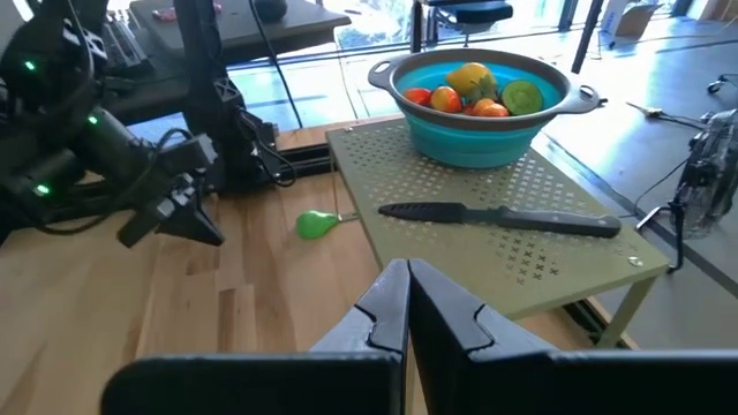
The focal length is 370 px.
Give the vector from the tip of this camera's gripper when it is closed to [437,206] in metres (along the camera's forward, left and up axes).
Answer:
(0.252, -0.049, 0.019)

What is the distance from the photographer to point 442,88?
1.361 feet

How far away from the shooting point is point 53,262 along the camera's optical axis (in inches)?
20.56

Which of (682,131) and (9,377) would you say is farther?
(682,131)

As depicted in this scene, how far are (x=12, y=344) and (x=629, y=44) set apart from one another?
503.7 cm

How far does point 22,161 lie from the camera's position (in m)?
0.341

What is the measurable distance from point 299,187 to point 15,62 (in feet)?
1.260

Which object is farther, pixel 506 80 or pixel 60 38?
pixel 506 80

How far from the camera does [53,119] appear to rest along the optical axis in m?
0.347

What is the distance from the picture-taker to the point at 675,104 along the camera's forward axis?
2.768 m

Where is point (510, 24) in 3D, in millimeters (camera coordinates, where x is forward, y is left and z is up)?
(3847, -1390, 1896)

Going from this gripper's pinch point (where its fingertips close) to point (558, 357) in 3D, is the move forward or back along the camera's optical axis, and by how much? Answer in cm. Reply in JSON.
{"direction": "back", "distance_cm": 7.4}

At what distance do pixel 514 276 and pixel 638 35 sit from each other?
16.576ft

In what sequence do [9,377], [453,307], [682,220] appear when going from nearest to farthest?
[453,307]
[9,377]
[682,220]

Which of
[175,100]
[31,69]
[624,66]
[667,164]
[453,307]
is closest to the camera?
[453,307]

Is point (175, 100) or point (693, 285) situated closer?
point (175, 100)

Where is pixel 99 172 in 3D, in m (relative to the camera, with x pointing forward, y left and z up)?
(0.401, 0.301, 0.038)

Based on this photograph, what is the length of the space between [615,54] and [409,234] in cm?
435.0

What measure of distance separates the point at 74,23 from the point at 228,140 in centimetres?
26.2

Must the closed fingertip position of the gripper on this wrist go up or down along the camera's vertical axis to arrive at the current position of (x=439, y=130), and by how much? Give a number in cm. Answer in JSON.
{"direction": "up", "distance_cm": 9.4}

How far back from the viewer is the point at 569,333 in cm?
42.5

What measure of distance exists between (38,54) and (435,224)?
395 mm

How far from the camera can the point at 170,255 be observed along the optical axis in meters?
0.532

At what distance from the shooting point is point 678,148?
2279 millimetres

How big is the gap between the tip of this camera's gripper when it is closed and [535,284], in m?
0.223

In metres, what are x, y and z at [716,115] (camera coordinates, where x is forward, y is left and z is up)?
(1.449, -1.337, 0.358)

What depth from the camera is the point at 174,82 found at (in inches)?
33.56
